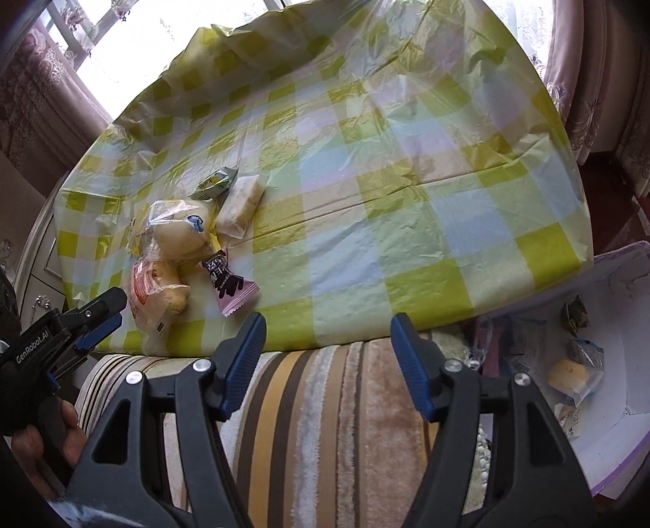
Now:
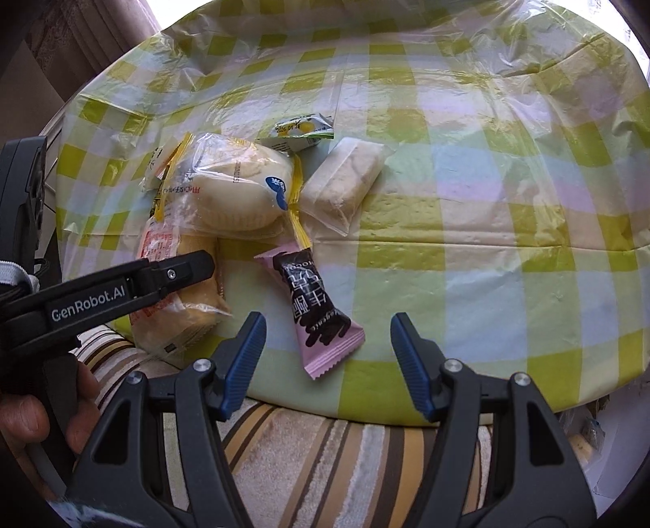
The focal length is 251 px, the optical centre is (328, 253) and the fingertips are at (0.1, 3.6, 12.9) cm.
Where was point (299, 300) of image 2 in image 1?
[213, 276]
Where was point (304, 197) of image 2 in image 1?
[218, 223]
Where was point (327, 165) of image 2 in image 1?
[229, 199]
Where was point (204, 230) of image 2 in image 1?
[166, 257]
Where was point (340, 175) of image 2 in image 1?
[235, 203]
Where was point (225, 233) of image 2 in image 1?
[178, 257]
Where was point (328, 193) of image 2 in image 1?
[229, 216]
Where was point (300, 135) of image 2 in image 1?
[211, 186]
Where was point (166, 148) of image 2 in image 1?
[137, 218]
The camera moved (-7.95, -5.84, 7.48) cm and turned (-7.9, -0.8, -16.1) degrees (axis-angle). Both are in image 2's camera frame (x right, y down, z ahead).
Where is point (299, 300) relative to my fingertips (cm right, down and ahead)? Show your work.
In image 1: (213, 276)
Lens distortion: small
Corrected for the turn = (213, 276) rotated by (7.9, 0.8, 16.1) degrees = (220, 209)
Shift in y = 209 − 300 = -91 px
Pixels from centre = 209 − 253 = -44 px
Depth = (focal length × move down − pixels from centre × move ahead) ÷ shift = (251 × (-5.84) − (-44) × 7.48) ÷ (-91) = (-1465.84 − (-329.12)) ÷ (-91) = -1136.72 ÷ (-91) = 12.5 cm
Right of the camera = (x − centre x) × depth ÷ focal length = (299 − 328) × 12.5 ÷ 251 = -1.4 cm
Down from the camera = (y − centre y) × depth ÷ focal length = (300 − 253) × 12.5 ÷ 251 = 2.3 cm
Offset = (right, down, depth) − fingertips = (-1.4, 2.3, 12.5) − (0.1, 3.6, 12.9) = (-1.5, -1.3, -0.4) cm
Is that point where the fingertips would close? maybe
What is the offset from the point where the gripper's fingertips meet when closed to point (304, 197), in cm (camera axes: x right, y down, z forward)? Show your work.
In image 1: (218, 223)
Lens distortion: too large to triangulate
Depth by eye ≈ 16.5 cm
Right of the camera = (x − centre x) × depth ÷ focal length = (304 − 328) × 16.5 ÷ 251 = -1.6 cm
Down from the camera = (y − centre y) × depth ÷ focal length = (197 − 253) × 16.5 ÷ 251 = -3.7 cm
Offset = (right, down, depth) − fingertips = (-1.6, -3.7, 16.5) − (0.1, 3.6, 12.9) = (-1.7, -7.3, 3.6) cm
Is that point where the fingertips would close? no
